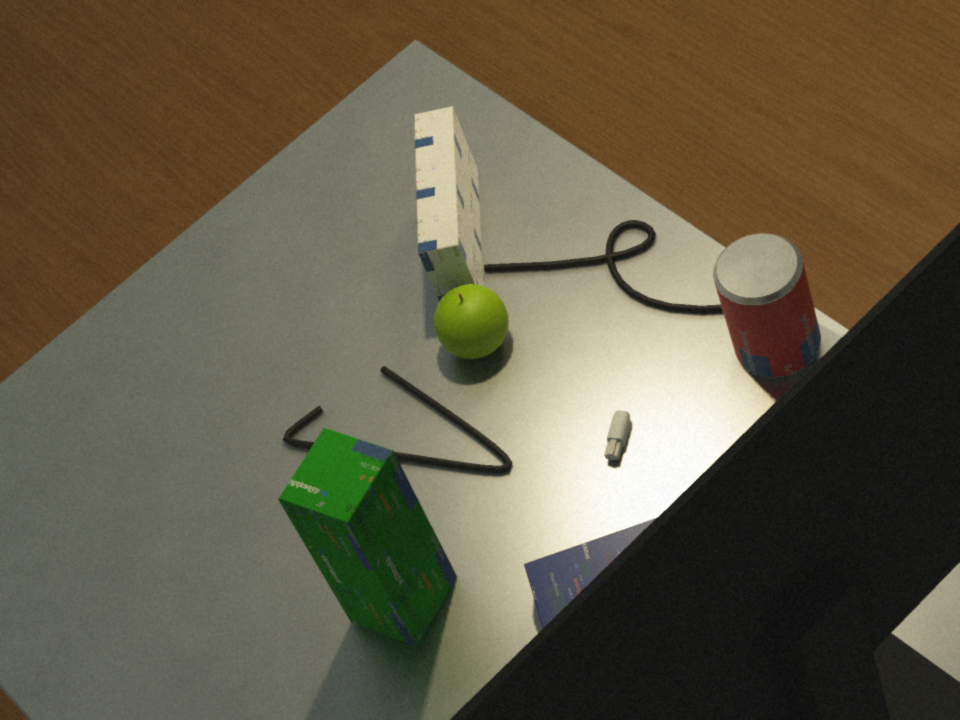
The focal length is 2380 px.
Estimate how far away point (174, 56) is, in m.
3.40
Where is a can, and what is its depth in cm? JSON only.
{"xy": [767, 304], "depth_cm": 192.2}
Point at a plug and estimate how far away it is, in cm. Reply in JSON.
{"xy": [617, 434], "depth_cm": 199.6}
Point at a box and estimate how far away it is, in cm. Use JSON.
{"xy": [369, 535], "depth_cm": 182.6}
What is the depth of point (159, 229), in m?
3.21
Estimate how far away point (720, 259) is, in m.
1.95
